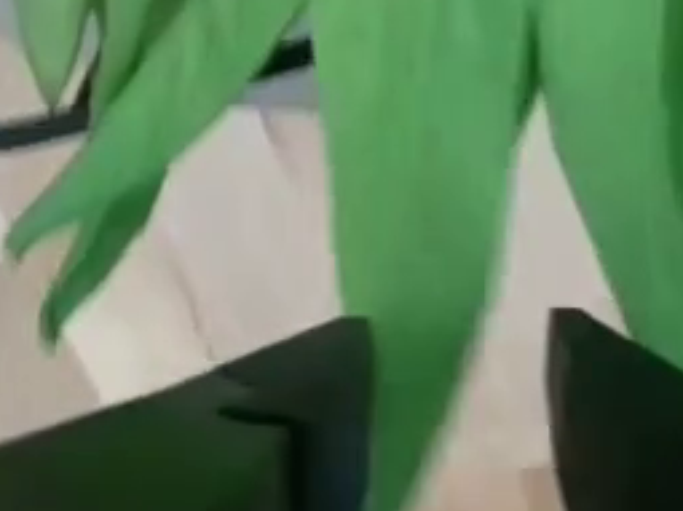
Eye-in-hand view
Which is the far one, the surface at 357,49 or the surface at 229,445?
the surface at 357,49
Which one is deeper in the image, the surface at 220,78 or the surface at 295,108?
the surface at 295,108
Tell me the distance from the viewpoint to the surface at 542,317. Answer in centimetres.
about 30.6 centimeters
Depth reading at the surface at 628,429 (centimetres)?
about 7.9 centimeters
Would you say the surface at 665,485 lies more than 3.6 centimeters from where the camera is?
yep
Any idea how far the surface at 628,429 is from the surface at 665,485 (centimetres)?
about 0.8 centimeters
